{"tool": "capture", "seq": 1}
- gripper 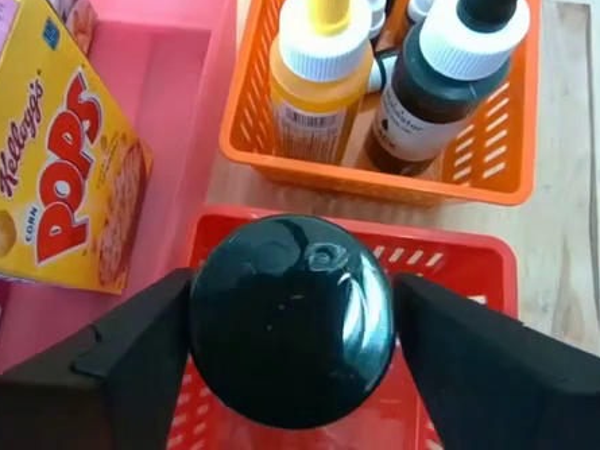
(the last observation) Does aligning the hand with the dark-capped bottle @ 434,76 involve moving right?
yes

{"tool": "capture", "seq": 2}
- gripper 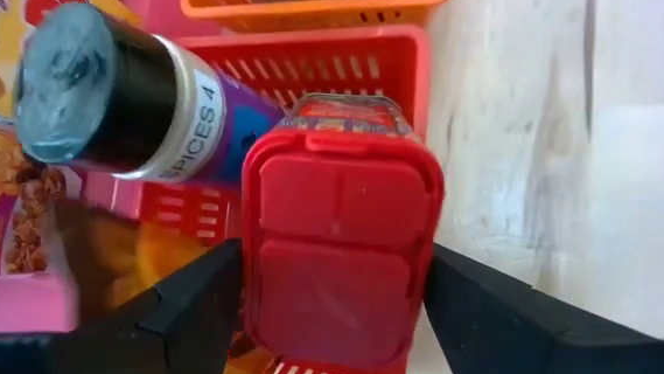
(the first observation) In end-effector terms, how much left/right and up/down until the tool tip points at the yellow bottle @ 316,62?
right 0.8 centimetres, up 5.3 centimetres

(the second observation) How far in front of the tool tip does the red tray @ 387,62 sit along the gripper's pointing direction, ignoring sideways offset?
5.6 centimetres

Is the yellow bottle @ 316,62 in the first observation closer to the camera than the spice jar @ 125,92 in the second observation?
no

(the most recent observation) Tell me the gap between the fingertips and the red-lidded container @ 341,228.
2.0 centimetres

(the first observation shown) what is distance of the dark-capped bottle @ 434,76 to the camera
14.0 centimetres

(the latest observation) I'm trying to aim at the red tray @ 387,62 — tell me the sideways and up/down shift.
right 2.5 centimetres, up 5.2 centimetres

